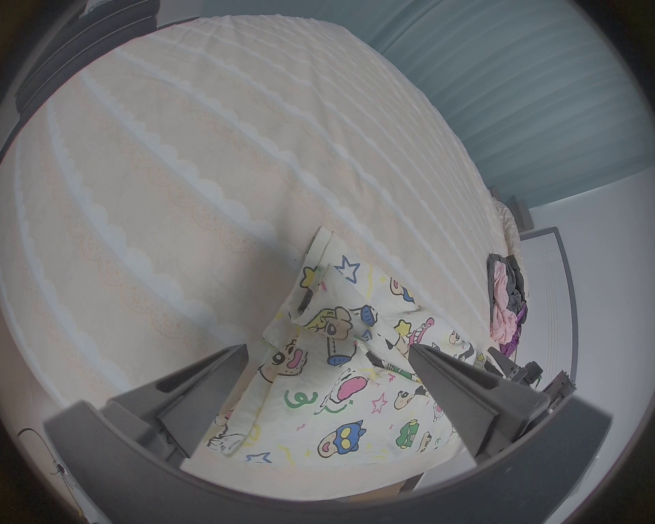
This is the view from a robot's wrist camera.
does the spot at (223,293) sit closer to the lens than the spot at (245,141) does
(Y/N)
Y.

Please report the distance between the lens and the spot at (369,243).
196 mm.

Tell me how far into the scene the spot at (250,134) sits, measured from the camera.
145 mm.

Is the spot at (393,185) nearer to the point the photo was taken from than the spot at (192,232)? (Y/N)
N.

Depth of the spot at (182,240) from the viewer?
105 mm.

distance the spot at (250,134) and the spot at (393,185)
204 mm.

